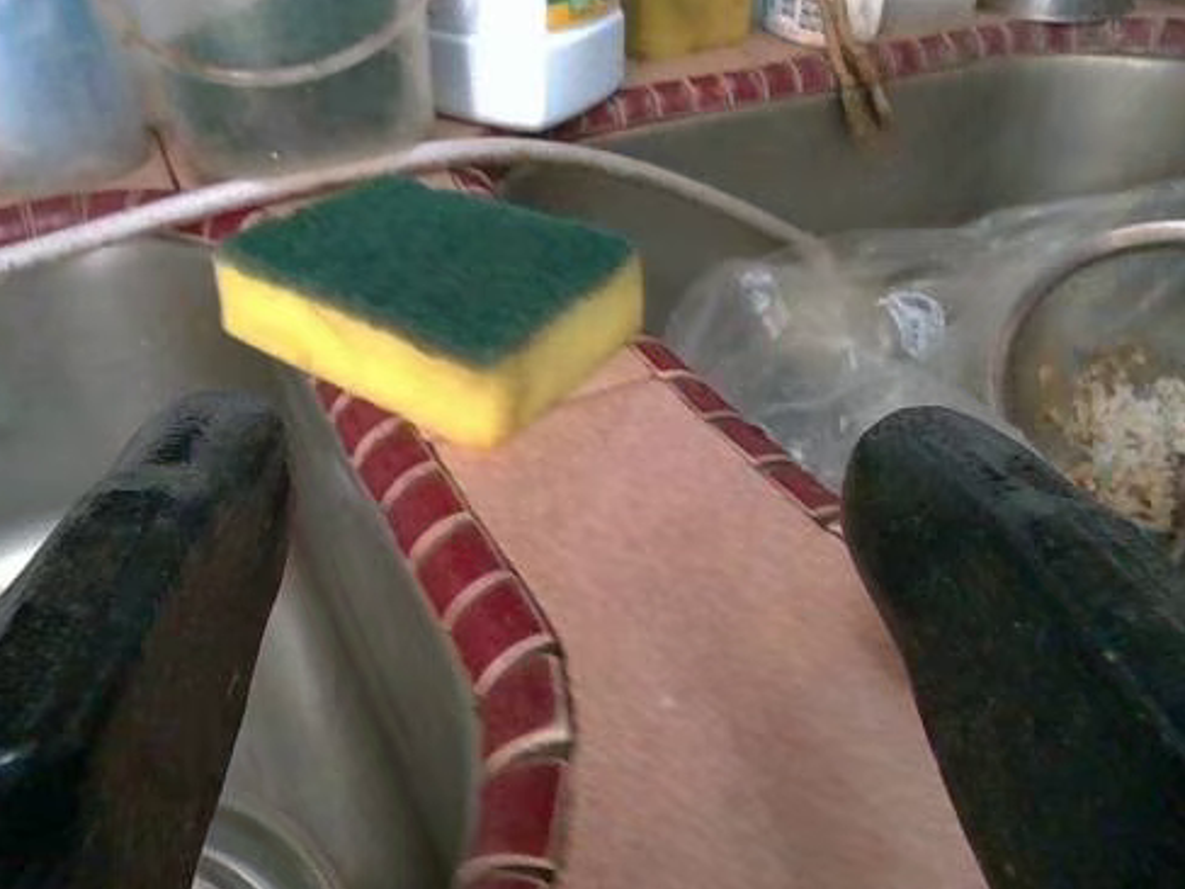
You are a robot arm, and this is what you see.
- How long is the green-and-yellow sponge physically in centimeters? Round it.
- approximately 11 centimeters
- depth from camera for the green-and-yellow sponge
[centimeters] Round it.
- approximately 24 centimeters
